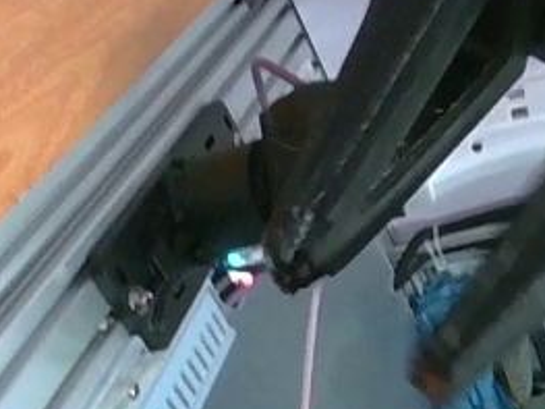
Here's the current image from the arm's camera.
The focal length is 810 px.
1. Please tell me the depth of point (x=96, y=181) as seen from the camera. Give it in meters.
0.458 m
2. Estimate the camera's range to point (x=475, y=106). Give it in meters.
0.137 m
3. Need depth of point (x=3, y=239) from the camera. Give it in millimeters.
386 mm
